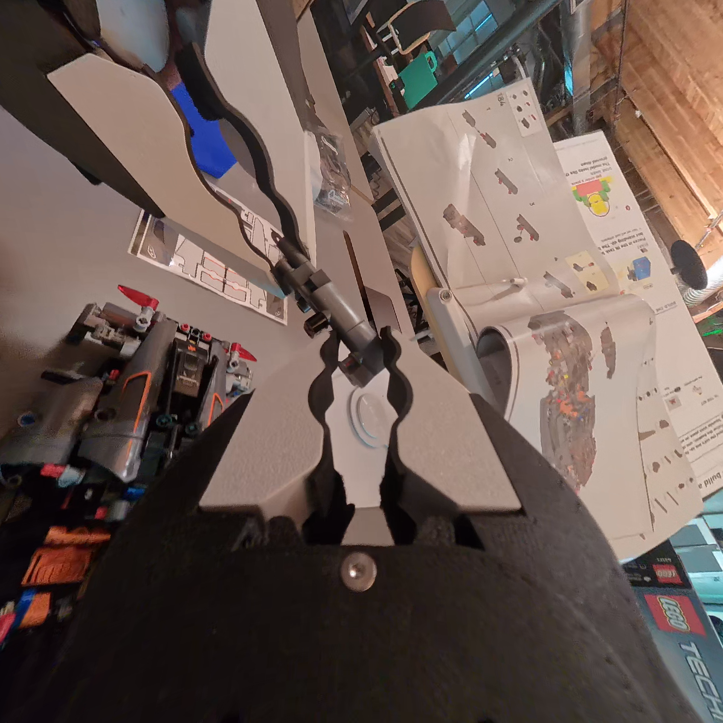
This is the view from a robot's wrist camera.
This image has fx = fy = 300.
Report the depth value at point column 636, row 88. 4602 mm
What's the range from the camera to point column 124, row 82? 90 mm
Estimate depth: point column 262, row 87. 109 mm
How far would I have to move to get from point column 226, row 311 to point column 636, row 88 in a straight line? 7331 mm
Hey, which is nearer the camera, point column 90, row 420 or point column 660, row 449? point column 90, row 420
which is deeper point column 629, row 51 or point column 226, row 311 point column 629, row 51
